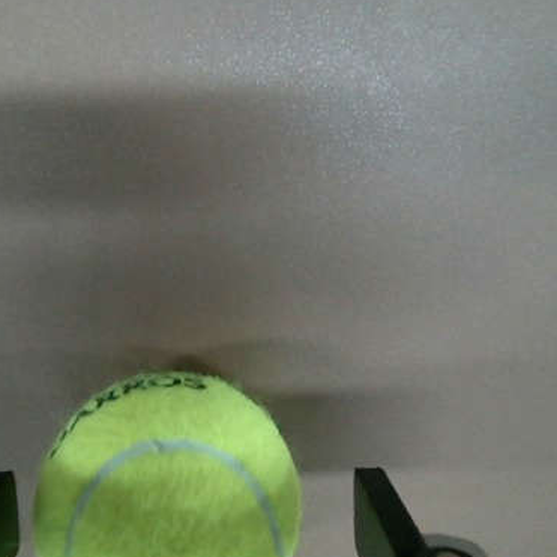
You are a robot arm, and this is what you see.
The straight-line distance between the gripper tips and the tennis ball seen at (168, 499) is 0.039 metres.
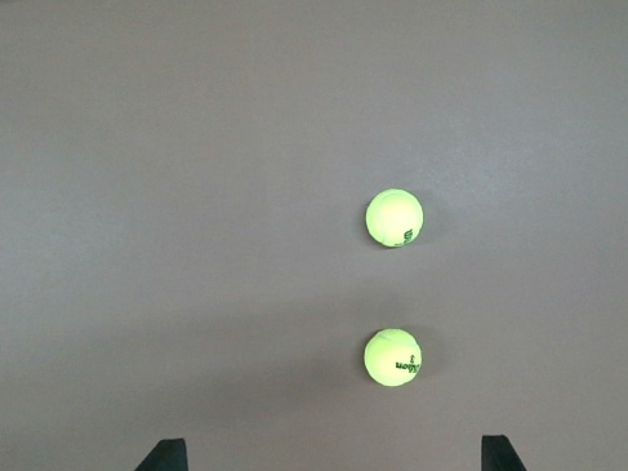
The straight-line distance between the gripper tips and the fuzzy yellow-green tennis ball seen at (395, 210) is 0.425 metres.
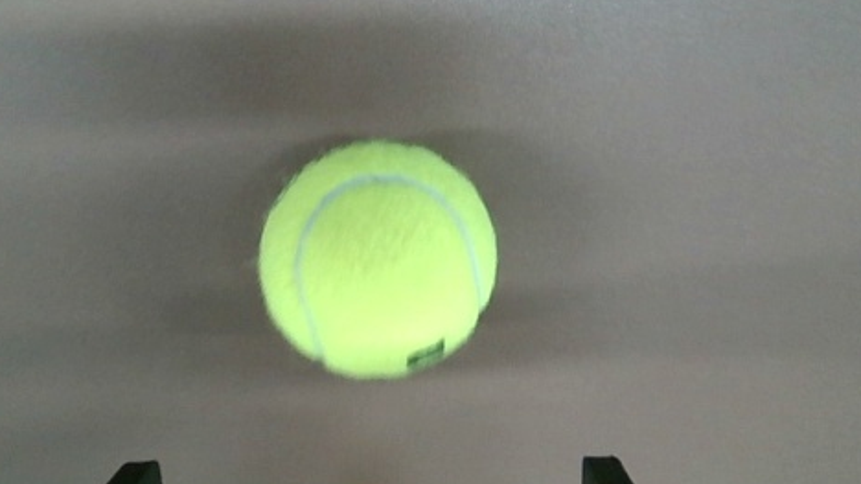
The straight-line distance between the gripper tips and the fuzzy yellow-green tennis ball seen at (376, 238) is 0.057 metres.
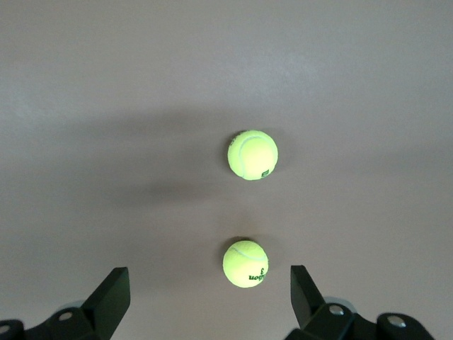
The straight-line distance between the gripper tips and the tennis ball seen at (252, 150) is 0.209 metres.
